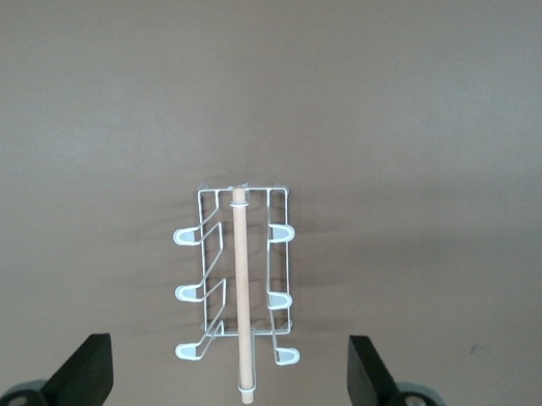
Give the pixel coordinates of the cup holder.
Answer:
(236, 286)

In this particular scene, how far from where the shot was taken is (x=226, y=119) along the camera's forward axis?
59.1cm

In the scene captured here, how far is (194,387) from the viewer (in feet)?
2.09

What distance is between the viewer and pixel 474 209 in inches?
24.46

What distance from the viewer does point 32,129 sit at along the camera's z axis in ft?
1.91

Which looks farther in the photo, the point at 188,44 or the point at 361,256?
the point at 361,256

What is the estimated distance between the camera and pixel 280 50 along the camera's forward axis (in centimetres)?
58.2

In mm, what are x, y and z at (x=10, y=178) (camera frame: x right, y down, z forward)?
(-393, -37, 588)

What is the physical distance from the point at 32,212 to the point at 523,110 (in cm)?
75.3

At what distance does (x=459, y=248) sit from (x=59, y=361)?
65.7 cm

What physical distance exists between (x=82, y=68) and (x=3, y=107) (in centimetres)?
13.2

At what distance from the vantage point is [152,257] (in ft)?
2.00

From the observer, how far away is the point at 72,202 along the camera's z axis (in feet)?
1.96

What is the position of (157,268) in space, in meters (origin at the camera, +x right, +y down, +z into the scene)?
(-0.176, 0.102, 0.613)

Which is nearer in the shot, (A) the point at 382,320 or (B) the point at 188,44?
(B) the point at 188,44

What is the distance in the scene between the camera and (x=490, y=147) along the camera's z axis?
0.61 m

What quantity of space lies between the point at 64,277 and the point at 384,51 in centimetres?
59.1
